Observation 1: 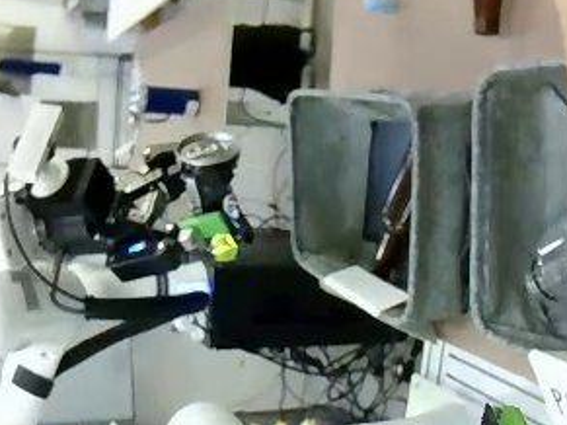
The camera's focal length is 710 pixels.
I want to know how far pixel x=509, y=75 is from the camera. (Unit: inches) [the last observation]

I'd estimate 21.0 inches.

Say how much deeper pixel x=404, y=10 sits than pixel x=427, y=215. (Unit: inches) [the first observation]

7.7 inches farther.

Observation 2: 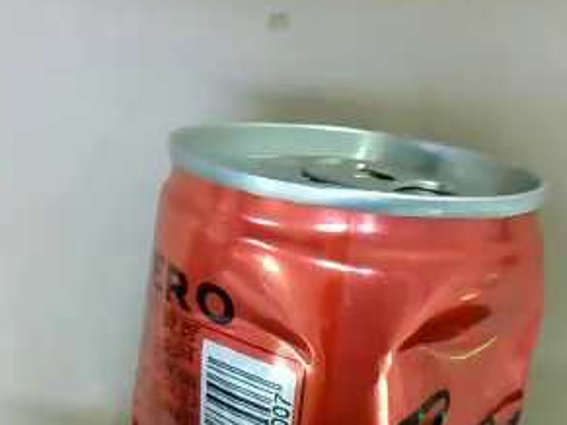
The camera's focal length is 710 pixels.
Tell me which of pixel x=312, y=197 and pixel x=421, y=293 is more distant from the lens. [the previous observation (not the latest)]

Pixel x=312, y=197 is the farther one.

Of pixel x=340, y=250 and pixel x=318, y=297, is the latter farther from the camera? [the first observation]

Yes

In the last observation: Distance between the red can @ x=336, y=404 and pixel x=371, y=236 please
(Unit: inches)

It's about 0.8 inches.

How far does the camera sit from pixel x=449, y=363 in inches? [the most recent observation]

Roughly 3.4 inches.

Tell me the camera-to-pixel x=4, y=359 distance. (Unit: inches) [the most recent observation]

About 5.7 inches from the camera.

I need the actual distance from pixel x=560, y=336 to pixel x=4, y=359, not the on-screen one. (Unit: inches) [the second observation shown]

approx 4.7 inches

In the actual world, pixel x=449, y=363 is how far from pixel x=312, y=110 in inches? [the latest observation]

Around 2.4 inches, point to point.

